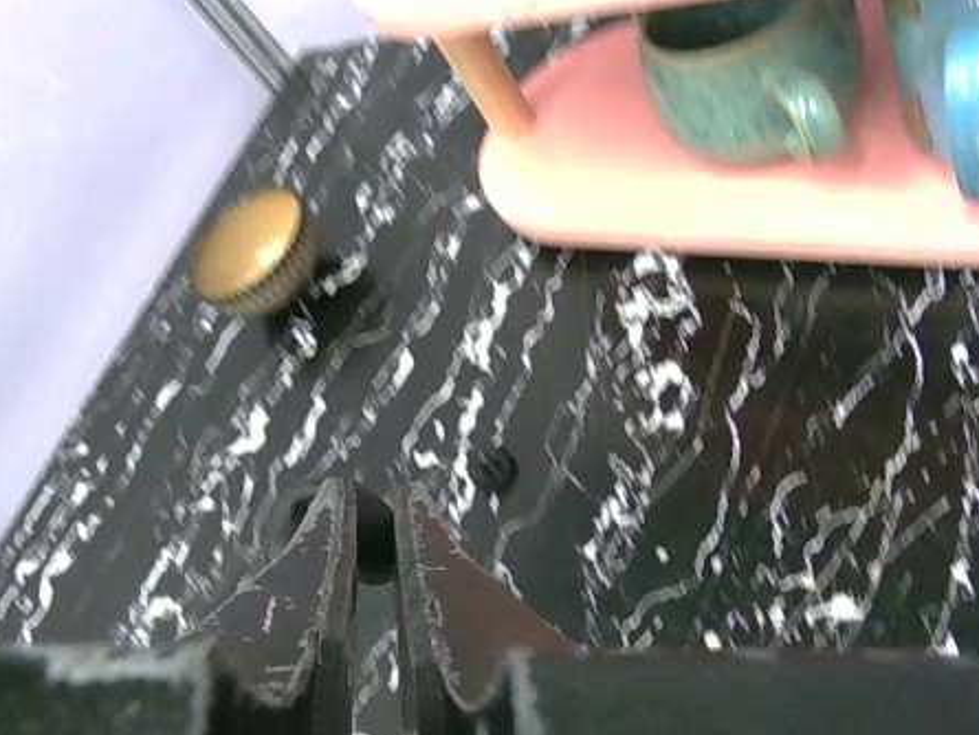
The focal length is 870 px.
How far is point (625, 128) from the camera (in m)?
0.54
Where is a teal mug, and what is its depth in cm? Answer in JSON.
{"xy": [753, 75], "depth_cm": 40.7}
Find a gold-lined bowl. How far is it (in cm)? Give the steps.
Pixel: (258, 251)
Edges: (201, 293), (311, 220)
Size in the image = sqrt((311 - 201)^2 + (293 - 220)^2) = 132 px
Real size: about 10.3 cm
Distance = focal length * real size / size in the image = 870 * 10.3 / 132 = 67.9 cm
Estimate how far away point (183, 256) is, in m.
0.83
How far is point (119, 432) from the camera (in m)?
0.74
